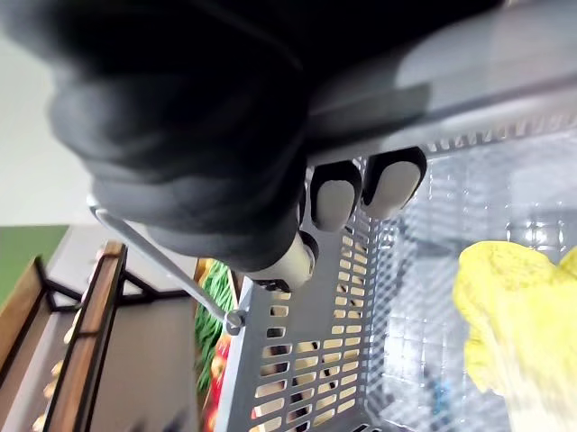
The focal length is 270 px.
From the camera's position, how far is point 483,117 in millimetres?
61

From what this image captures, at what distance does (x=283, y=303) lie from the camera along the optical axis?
208 millimetres

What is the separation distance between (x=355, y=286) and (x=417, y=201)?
118 mm

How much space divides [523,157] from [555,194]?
0.137 feet

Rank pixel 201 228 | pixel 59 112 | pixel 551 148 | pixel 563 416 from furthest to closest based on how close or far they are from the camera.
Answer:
pixel 551 148 > pixel 563 416 > pixel 201 228 > pixel 59 112

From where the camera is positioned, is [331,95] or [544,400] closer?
[331,95]

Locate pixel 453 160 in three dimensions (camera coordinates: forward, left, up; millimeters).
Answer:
(283, -179, 69)

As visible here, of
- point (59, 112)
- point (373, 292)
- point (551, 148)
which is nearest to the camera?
point (59, 112)

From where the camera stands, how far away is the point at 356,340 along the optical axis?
0.31 meters

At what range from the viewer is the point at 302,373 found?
227 mm

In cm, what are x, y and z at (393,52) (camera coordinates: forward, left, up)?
(5.8, -2.4, 3.7)

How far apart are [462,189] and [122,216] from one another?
0.30 meters

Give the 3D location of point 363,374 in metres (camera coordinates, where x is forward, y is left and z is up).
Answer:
(0.294, -0.089, -0.160)

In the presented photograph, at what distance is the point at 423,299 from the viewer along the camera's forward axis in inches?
11.91

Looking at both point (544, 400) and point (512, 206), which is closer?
point (544, 400)

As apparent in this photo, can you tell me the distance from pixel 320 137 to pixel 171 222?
43 mm

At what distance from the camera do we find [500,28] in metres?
0.05

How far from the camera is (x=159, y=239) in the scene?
7.0 centimetres

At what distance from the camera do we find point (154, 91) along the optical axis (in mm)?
42

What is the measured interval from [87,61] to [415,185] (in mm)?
99

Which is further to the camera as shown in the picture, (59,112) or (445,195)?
(445,195)

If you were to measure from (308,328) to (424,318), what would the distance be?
15.1cm

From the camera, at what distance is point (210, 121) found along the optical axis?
46 mm
